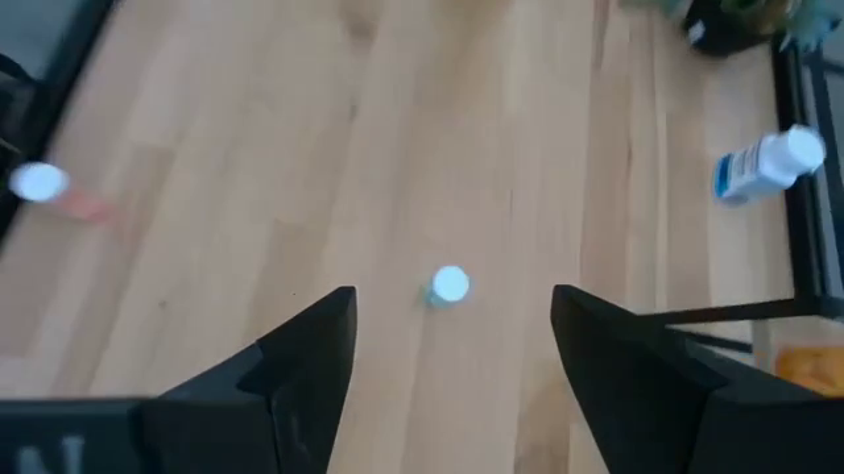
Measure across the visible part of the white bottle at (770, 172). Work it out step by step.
Physical span ≈ 5.2 cm
Edge pixels: (759, 142), (777, 191)
Apparent span = sqrt((777 - 759)^2 + (191 - 142)^2) = 52 px
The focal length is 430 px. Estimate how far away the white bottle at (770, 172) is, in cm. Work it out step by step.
Distance from the camera = focal length * physical span / apparent span = 430 * 5.2 / 52 = 43.0 cm
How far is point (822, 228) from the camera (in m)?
0.440
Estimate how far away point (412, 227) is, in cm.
38.4
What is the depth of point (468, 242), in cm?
38.9
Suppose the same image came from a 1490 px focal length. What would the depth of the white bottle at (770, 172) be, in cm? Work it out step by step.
Distance from the camera = focal length * physical span / apparent span = 1490 * 5.2 / 52 = 149.0 cm
